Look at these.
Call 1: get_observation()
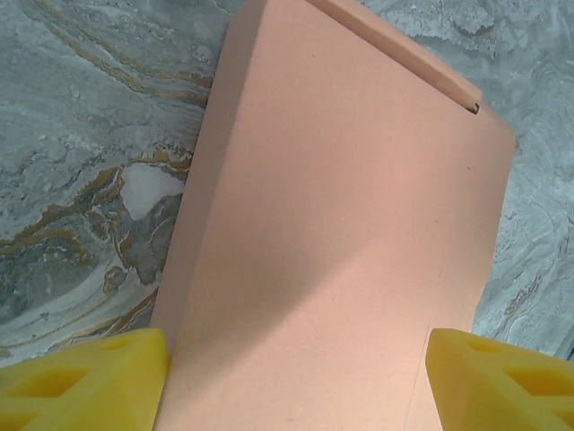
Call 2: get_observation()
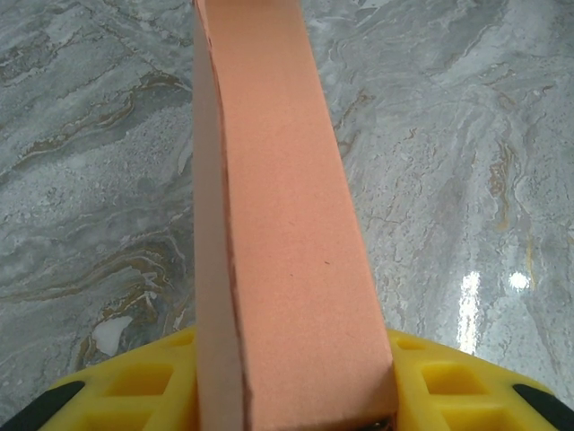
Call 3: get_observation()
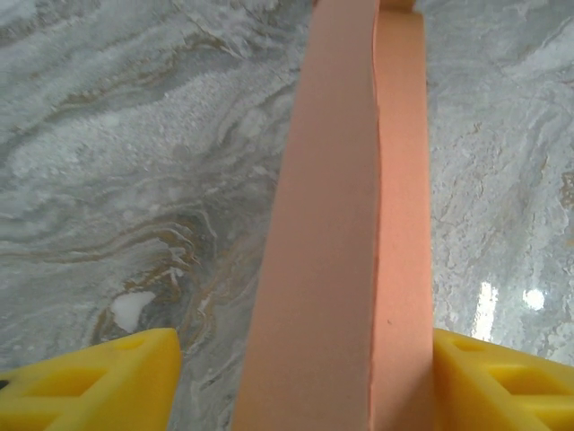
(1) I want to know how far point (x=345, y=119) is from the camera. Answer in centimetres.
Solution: 10.2 centimeters
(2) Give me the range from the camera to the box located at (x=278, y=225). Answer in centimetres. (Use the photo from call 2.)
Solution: 7.9 centimeters
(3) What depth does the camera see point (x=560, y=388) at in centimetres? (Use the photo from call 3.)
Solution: 6.2 centimeters
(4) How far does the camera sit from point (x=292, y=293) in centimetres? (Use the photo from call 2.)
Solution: 7.2 centimeters
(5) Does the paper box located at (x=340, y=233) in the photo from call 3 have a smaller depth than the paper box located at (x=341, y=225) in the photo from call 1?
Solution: Yep
